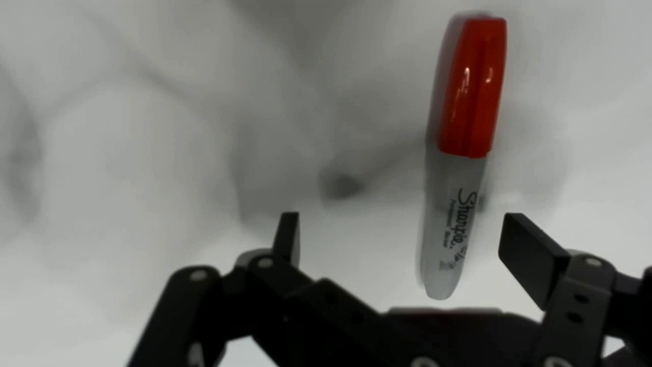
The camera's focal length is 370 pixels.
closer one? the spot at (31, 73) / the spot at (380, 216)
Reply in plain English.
the spot at (31, 73)
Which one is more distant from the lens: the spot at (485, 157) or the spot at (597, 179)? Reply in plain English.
The farther one is the spot at (597, 179).
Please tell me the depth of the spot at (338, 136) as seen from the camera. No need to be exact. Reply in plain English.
It's roughly 0.16 m from the lens.
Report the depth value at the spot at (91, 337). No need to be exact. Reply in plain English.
Around 0.22 m.
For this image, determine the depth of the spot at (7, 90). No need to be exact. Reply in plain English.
That's 0.14 m.
